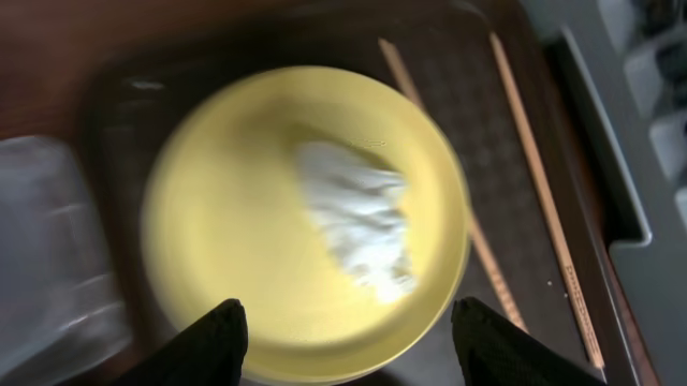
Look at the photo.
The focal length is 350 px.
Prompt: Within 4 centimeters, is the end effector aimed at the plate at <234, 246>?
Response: No

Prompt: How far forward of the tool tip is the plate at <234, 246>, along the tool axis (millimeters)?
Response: 104 millimeters

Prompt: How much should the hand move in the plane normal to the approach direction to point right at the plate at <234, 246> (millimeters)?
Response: Left 67 millimeters, then down 49 millimeters

